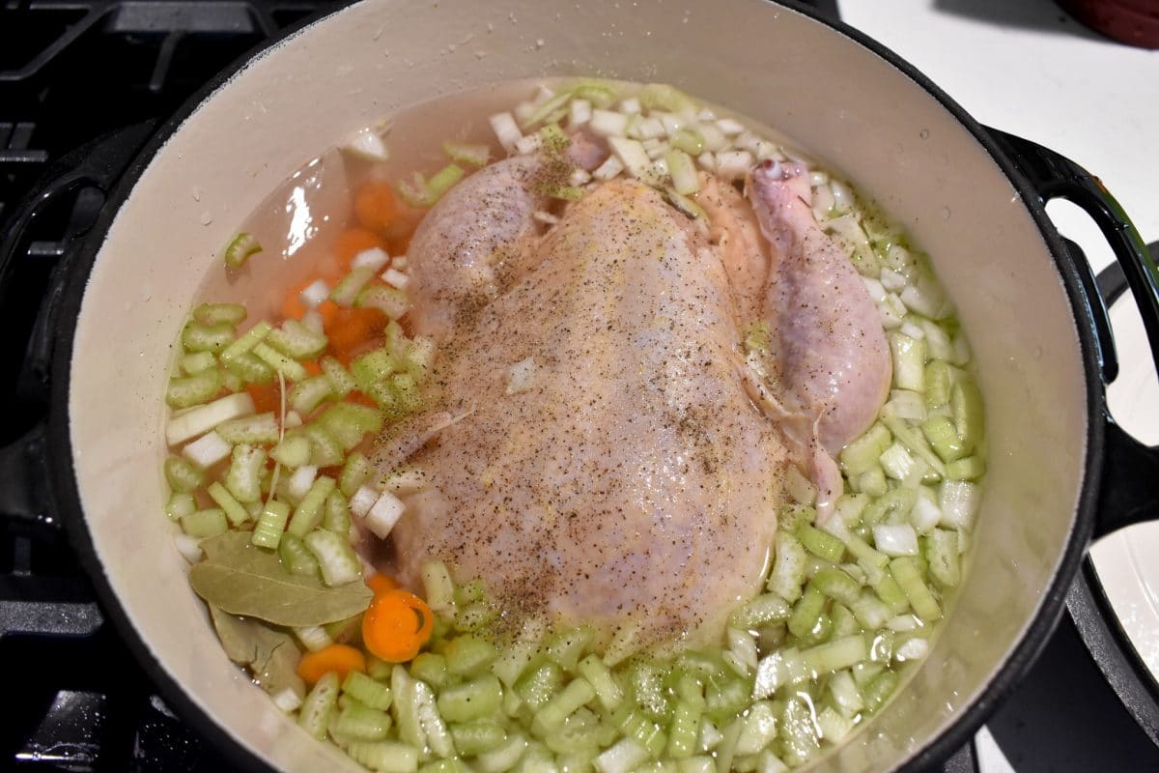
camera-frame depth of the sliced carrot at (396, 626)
13.6 in

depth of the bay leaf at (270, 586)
13.8 in

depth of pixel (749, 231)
16.7 in

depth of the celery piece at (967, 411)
15.8 in

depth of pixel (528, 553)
13.4 in

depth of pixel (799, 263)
15.7 in

